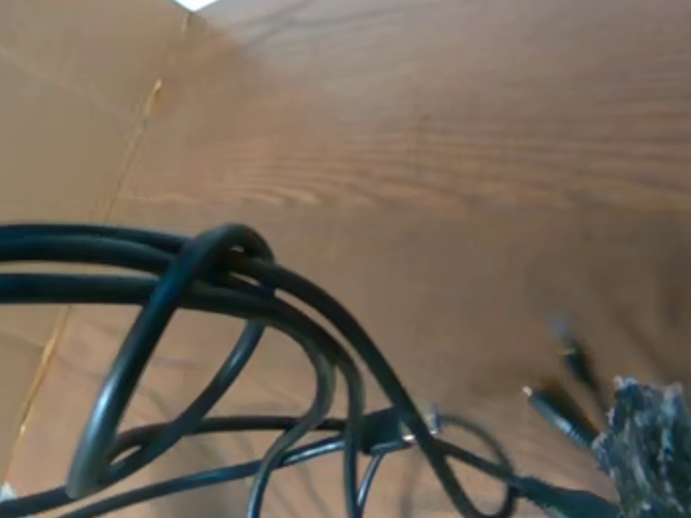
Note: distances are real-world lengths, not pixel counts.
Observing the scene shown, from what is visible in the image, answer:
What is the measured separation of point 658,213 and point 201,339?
447 mm

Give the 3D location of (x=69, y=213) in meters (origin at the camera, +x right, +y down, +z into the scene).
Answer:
(-0.428, -0.070, 0.947)

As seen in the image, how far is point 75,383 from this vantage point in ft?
2.780

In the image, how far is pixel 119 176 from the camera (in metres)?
0.989

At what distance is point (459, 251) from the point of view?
0.475 metres

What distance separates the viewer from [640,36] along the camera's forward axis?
0.436 metres

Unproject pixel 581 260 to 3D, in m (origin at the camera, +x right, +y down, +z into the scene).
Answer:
(0.142, 0.001, 0.409)

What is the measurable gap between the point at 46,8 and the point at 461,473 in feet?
2.822

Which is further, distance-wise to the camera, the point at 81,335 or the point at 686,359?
the point at 81,335

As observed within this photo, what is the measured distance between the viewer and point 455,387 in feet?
1.435

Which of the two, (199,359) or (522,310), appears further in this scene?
(199,359)

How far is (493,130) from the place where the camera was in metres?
0.494

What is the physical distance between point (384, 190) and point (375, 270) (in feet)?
0.240

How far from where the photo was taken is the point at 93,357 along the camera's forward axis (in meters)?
0.835

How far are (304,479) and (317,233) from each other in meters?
0.216

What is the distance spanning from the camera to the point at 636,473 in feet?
0.307

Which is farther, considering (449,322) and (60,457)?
(60,457)

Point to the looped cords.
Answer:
[217, 276]
